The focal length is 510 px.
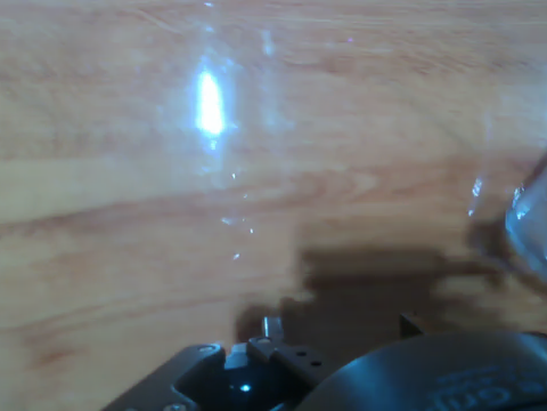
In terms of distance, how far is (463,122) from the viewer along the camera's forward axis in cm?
36.0

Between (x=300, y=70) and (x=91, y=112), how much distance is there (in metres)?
0.146

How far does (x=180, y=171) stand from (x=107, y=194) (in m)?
0.053

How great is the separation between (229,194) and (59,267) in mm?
129

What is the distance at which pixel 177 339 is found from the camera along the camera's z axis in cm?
36.0

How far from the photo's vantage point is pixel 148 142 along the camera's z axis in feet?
1.159

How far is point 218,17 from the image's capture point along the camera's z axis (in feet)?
1.152

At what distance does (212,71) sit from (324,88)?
0.078 metres

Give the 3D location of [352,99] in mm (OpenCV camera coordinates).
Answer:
(54, -72, 357)

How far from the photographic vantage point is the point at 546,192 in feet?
1.197

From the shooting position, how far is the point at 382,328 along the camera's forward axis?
366 millimetres

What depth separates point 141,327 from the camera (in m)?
0.359

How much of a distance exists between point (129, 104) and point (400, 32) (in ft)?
0.629

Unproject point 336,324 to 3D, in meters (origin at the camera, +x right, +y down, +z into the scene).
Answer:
(0.044, 0.084, 0.365)

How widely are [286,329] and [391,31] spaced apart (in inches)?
8.57

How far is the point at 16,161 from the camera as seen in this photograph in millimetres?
350

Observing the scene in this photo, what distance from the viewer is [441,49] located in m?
0.358

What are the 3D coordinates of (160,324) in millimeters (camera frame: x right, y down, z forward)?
(-80, 84, 360)
